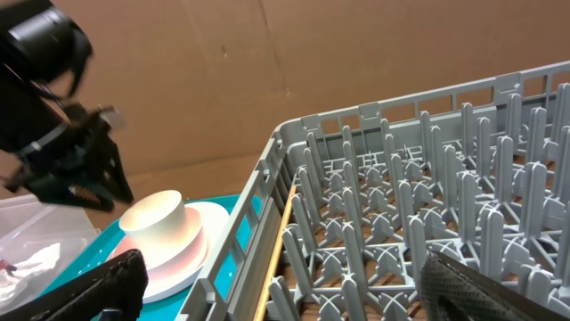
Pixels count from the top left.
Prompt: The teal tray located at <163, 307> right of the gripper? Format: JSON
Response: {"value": false}

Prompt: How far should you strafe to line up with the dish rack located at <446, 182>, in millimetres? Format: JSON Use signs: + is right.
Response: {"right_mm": 183}

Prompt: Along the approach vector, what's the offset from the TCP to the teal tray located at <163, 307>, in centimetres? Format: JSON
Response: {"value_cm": 15.5}

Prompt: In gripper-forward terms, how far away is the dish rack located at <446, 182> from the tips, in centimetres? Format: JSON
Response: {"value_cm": 21.2}

